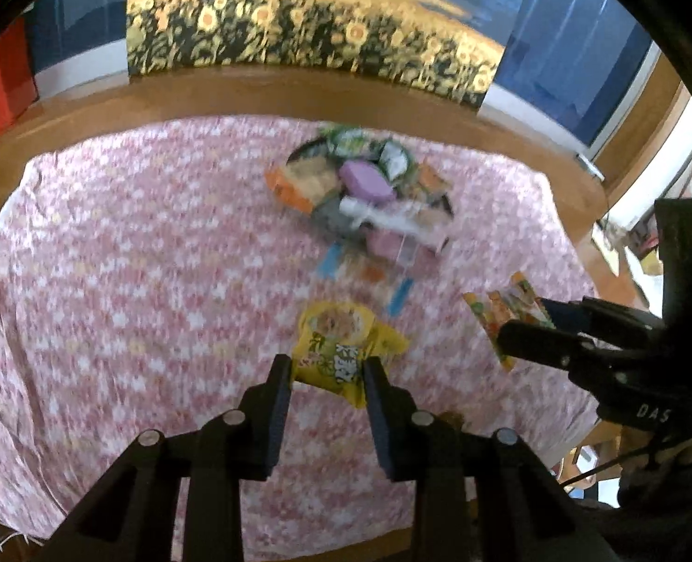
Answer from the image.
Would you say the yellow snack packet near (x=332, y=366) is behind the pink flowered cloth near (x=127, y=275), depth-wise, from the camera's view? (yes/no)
No
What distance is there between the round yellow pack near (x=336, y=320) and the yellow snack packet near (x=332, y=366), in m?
I get 0.075 m.
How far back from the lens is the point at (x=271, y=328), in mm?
The point at (x=271, y=328) sits about 183 mm away.
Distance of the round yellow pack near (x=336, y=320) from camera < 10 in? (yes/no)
Yes
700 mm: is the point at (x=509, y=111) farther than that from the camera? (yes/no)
No
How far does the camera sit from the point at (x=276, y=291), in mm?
Roughly 199 mm.
